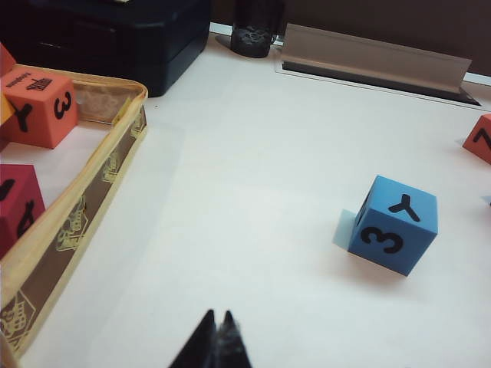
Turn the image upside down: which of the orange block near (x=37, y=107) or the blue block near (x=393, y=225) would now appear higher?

The blue block

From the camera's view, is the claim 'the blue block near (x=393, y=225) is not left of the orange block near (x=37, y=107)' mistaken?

No

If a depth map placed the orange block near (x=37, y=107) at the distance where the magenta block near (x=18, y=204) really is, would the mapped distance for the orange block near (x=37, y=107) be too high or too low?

Too low

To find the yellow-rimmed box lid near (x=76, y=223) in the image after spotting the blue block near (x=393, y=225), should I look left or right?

Left

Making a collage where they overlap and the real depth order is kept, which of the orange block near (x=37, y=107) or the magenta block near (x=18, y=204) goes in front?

The magenta block

